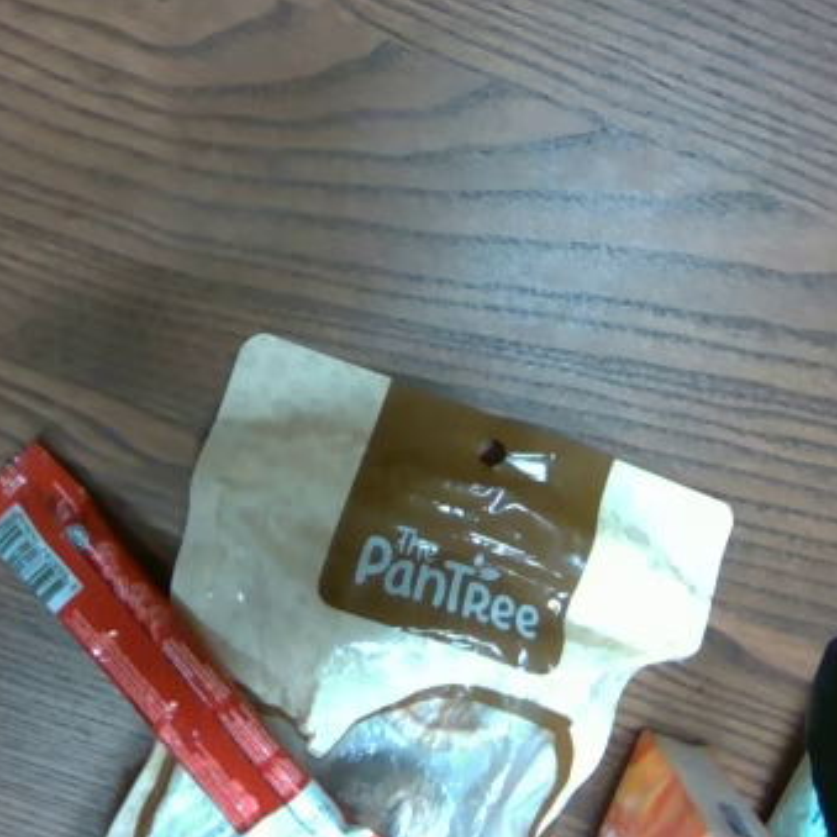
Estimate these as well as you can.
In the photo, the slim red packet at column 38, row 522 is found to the left of the gripper.
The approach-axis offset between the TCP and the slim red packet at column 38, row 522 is 12.2 cm.
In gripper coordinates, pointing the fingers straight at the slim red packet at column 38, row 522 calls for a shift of 9.7 cm left and 6.2 cm down.
